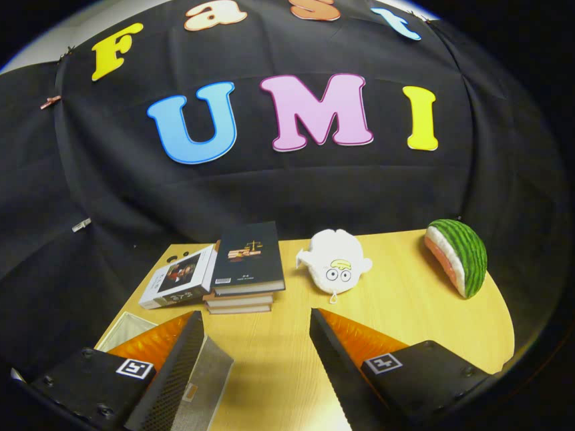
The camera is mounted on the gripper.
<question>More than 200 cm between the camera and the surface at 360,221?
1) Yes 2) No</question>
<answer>2)</answer>
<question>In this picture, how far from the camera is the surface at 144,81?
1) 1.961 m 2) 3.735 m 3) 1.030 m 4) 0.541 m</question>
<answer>4)</answer>
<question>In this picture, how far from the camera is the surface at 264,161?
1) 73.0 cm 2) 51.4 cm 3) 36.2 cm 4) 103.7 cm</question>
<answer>1)</answer>
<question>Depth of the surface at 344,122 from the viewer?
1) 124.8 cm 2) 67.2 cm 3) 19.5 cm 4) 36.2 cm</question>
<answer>2)</answer>
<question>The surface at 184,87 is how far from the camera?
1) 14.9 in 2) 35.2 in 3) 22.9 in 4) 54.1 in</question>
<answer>3)</answer>
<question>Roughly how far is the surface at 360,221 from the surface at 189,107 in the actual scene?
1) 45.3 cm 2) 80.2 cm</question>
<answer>2)</answer>
